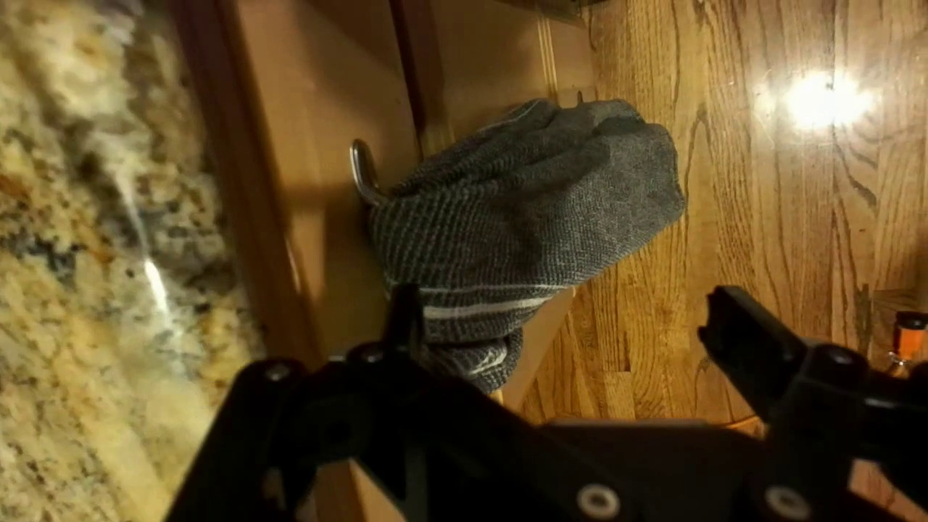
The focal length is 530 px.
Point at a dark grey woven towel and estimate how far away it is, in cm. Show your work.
Position in the image: (530, 205)
Edge pixels: (451, 147), (580, 282)
Size in the image = √((580 - 451)² + (282 - 147)²) = 187 px
True size ≈ 10.7 cm
Distance = focal length · true size / size in the image = 530 · 10.7 / 187 = 30.3 cm
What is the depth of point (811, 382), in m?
0.099
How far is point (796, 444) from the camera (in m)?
0.081
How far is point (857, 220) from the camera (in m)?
0.846
